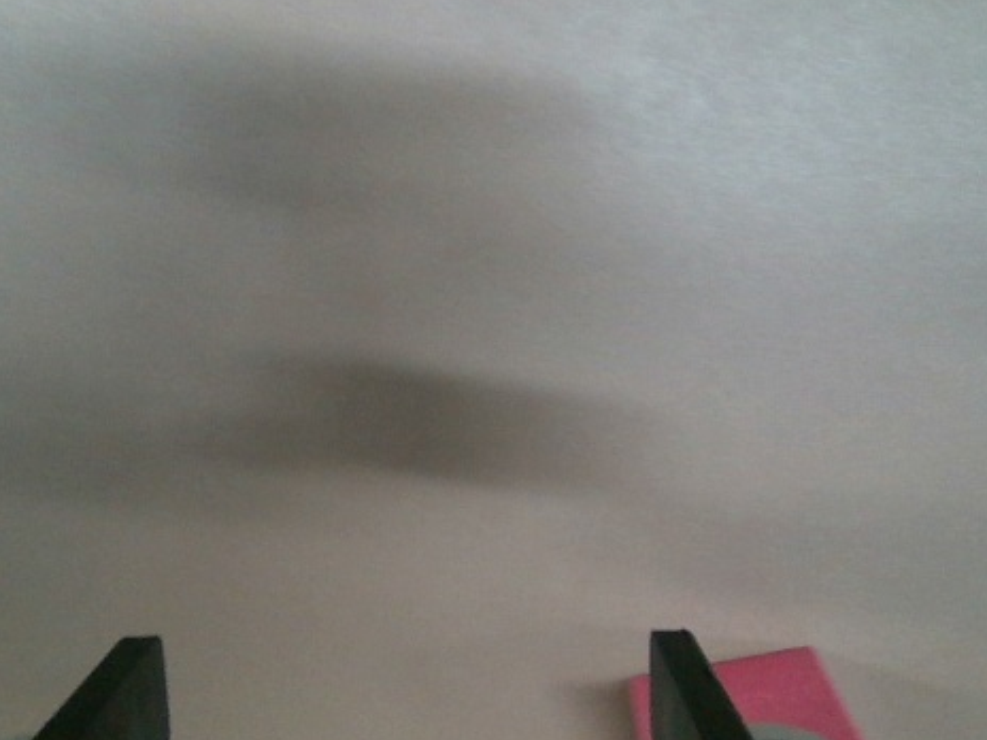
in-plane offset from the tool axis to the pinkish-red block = right 10.9 cm, then down 5.5 cm
